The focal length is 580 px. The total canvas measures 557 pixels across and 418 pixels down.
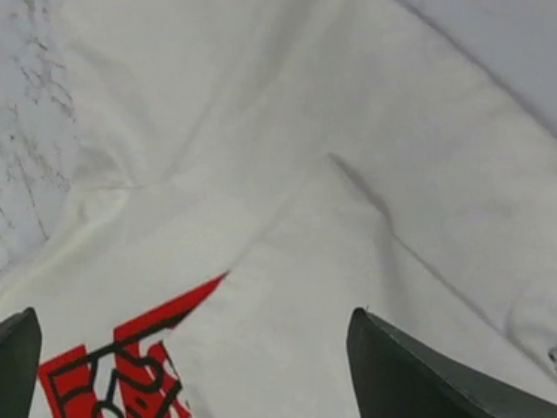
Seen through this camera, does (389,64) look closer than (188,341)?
Yes

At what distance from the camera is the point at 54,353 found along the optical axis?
46.0 centimetres

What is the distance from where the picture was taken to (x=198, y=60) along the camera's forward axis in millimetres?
385

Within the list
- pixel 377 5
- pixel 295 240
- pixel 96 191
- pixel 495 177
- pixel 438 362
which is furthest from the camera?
pixel 96 191

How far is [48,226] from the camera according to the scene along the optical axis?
1.488ft

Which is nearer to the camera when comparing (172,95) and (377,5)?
(377,5)

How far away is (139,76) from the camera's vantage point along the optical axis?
407 mm

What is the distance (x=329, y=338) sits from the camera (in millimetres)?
357

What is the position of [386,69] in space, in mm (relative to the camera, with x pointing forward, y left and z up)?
(336, -58, 76)

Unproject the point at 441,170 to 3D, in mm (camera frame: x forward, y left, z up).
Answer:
(326, -86, 20)

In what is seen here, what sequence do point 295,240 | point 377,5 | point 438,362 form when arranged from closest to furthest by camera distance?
1. point 438,362
2. point 377,5
3. point 295,240

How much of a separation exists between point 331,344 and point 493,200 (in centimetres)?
12.3

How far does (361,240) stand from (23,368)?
0.802 ft

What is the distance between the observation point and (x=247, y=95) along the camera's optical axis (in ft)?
1.221

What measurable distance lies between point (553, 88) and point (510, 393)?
9.55 inches

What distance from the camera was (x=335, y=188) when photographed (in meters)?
0.351

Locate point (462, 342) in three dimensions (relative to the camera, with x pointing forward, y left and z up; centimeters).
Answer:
(32.5, -9.8, -7.3)

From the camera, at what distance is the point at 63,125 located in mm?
439

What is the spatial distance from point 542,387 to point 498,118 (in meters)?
0.139

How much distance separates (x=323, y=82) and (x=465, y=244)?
4.77 inches

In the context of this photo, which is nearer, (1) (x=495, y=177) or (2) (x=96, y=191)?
(1) (x=495, y=177)

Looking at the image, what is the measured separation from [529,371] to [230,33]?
0.259 meters

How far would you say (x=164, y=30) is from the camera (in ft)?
1.298
